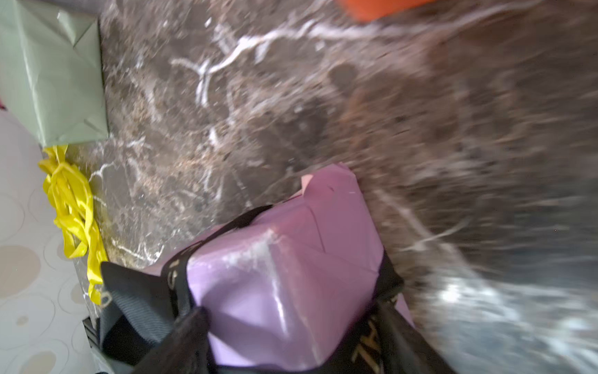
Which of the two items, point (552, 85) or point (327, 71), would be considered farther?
point (327, 71)

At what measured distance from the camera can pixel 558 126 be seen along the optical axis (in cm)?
8.8

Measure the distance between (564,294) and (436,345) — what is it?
6.0 cm

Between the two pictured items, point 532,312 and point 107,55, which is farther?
point 107,55

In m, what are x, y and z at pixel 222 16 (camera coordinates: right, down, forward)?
(-0.053, -0.110, 0.157)

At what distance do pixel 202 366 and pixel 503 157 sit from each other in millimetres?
138

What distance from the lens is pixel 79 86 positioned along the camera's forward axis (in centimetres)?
24.8

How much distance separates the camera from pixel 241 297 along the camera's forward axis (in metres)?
0.076

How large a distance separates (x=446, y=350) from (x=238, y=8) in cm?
22.4

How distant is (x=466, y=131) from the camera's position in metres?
0.102

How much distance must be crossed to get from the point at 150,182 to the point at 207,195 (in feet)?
0.332

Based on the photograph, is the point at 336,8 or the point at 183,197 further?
the point at 183,197

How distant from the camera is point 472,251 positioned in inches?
4.34

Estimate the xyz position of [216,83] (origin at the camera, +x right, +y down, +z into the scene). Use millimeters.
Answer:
(-63, -73, 173)

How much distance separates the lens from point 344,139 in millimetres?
131

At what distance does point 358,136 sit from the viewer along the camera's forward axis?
0.127 m

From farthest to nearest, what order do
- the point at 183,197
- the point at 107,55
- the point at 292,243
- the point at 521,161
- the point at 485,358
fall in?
1. the point at 107,55
2. the point at 183,197
3. the point at 485,358
4. the point at 521,161
5. the point at 292,243

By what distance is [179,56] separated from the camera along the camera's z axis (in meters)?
0.189

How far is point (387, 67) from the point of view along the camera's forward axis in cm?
11.3

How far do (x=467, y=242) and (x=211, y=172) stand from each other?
17.9 centimetres

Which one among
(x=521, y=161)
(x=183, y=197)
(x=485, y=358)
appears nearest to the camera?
(x=521, y=161)

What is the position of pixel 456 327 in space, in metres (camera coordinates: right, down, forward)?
(0.079, 0.066, 0.121)

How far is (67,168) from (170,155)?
0.272 metres
